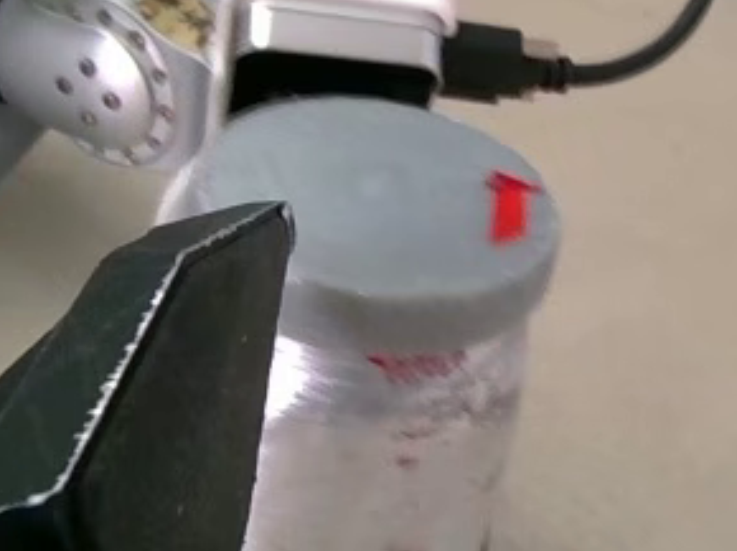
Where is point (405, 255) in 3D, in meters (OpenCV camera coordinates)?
(0.005, -0.003, 0.141)

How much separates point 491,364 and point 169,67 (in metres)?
0.177

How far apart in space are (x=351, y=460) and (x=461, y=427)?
0.017m

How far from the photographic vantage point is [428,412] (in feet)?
0.496

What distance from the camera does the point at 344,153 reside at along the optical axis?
0.515ft

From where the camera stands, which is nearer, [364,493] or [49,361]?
[49,361]

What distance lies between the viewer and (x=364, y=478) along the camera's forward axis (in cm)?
15.7

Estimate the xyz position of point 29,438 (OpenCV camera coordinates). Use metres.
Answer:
(-0.020, 0.010, 0.066)

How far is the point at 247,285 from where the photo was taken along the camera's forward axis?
0.093 m

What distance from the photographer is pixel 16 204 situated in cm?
37.9

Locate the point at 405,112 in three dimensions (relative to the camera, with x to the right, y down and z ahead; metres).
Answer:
(0.006, -0.027, 0.168)

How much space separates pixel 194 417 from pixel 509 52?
6.55 inches

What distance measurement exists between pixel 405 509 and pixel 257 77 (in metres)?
0.086

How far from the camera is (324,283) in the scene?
0.453 feet

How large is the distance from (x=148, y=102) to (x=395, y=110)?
0.490 feet

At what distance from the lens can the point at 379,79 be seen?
0.194 metres

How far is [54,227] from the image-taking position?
1.236 ft

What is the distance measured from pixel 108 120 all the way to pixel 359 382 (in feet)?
0.628

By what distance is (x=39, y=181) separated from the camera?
0.389 metres
